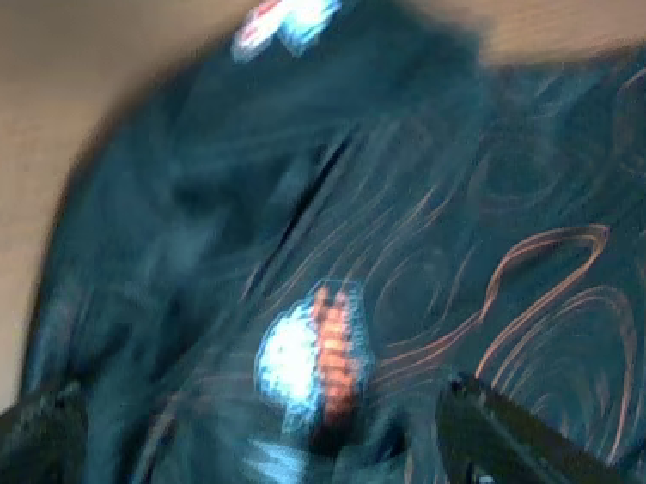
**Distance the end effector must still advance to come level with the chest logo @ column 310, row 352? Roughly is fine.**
0.16 metres.

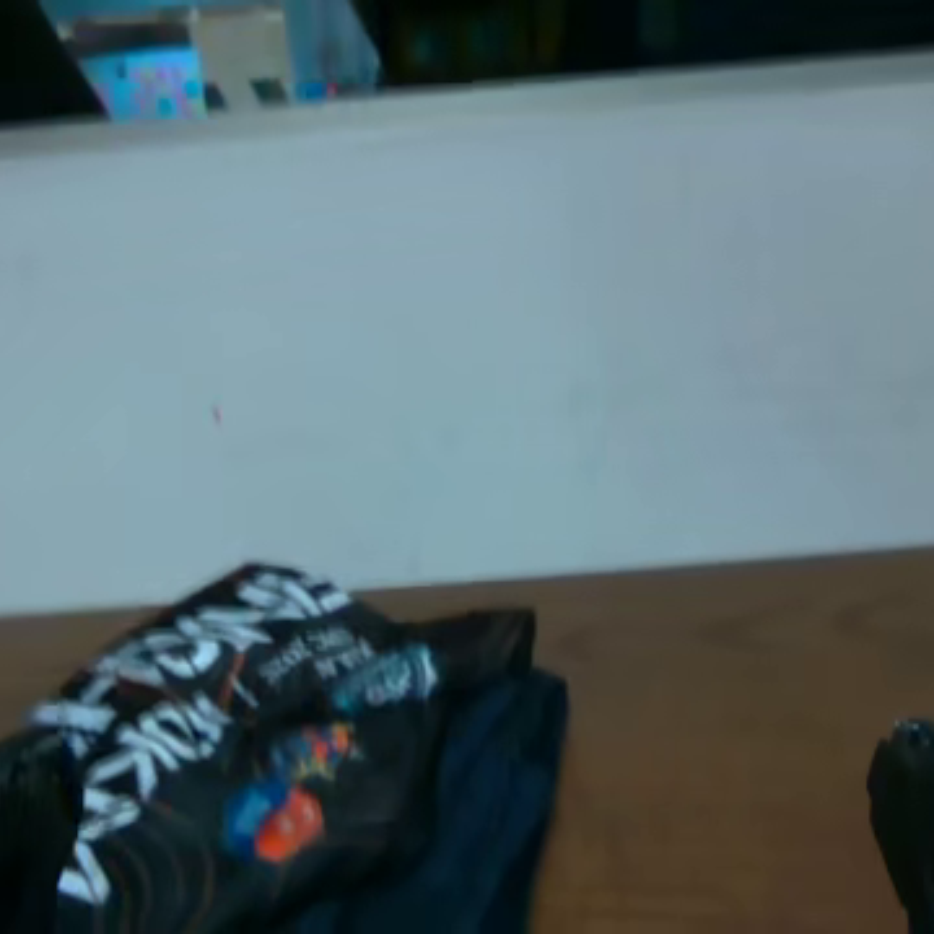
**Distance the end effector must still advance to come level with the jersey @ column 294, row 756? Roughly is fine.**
0.21 metres.

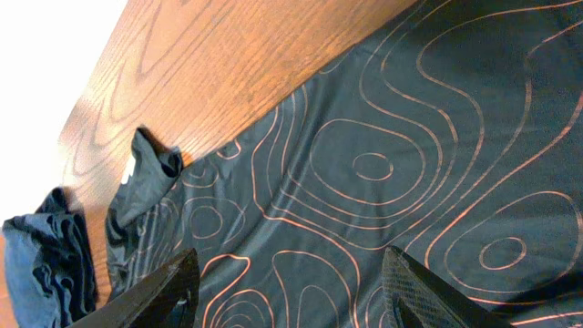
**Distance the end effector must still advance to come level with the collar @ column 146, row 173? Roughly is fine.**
0.28 metres.

